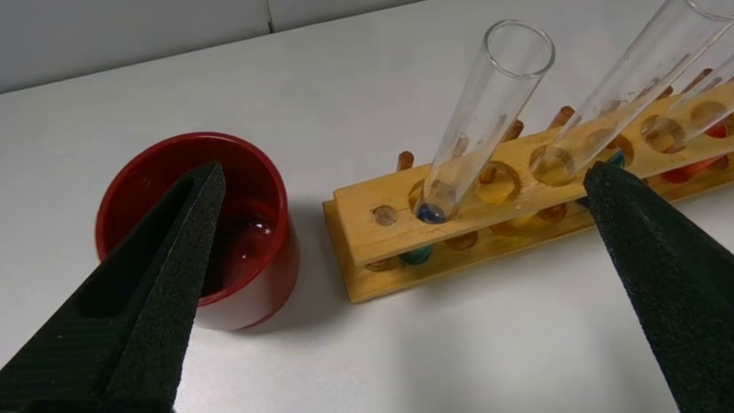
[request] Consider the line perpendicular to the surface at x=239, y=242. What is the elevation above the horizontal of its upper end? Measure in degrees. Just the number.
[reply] 81
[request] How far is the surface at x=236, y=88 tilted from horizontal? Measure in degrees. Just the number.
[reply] 0
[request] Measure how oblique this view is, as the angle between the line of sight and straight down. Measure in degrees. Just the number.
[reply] 23
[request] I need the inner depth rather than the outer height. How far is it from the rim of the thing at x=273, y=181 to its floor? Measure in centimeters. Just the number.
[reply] 8.6
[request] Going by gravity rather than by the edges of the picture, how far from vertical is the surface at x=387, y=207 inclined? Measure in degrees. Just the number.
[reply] 87
